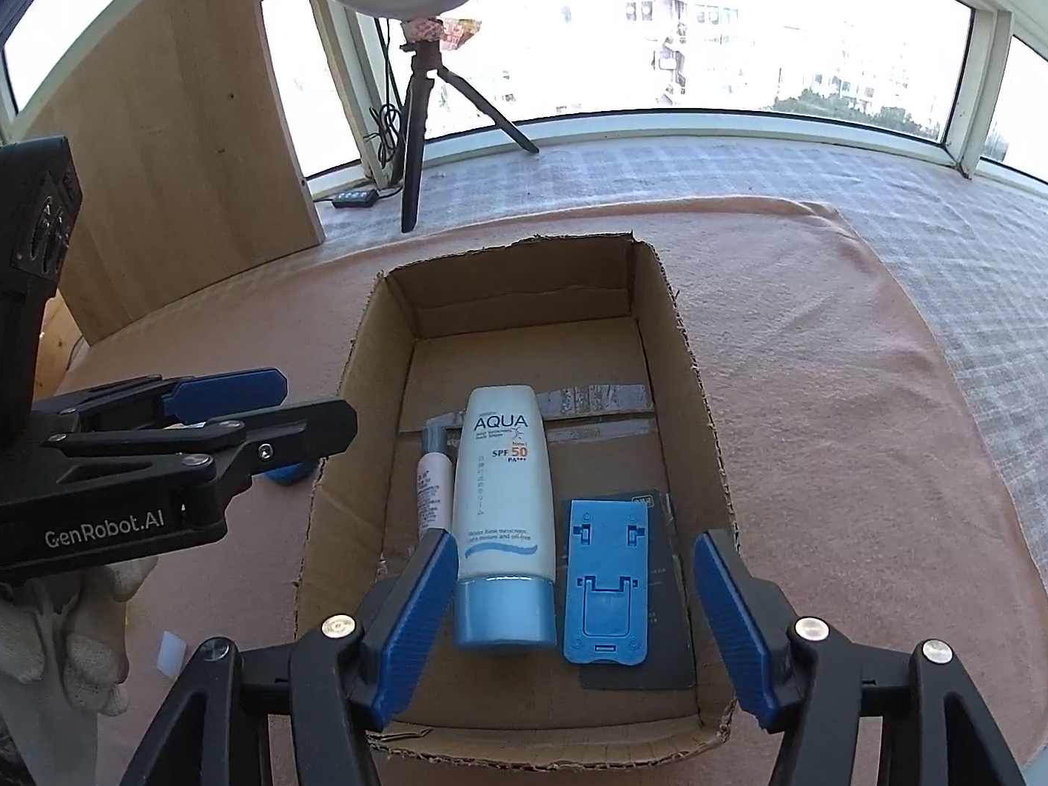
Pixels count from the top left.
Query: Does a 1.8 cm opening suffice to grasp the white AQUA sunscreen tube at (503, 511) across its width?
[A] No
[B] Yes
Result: [A] No
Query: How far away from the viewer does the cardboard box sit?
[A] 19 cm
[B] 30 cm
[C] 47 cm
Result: [B] 30 cm
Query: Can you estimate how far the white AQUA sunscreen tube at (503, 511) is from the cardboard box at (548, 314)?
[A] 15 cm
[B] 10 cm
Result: [A] 15 cm
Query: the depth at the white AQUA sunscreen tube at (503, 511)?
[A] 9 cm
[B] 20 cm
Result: [B] 20 cm
